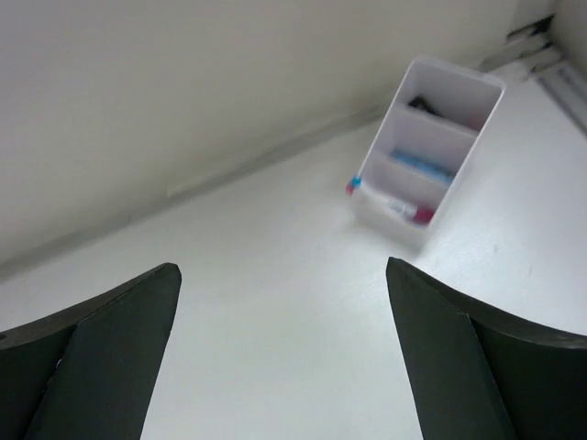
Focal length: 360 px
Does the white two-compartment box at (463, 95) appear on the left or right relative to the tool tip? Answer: right
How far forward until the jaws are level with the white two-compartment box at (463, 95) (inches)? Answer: 10.3 inches
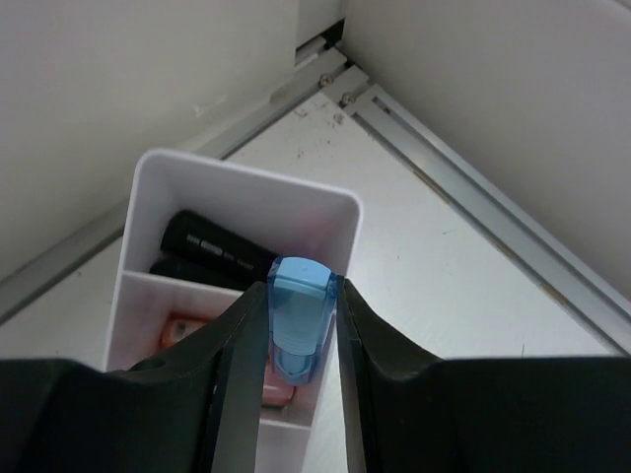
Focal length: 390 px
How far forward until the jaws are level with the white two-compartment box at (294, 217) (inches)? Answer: 2.2 inches
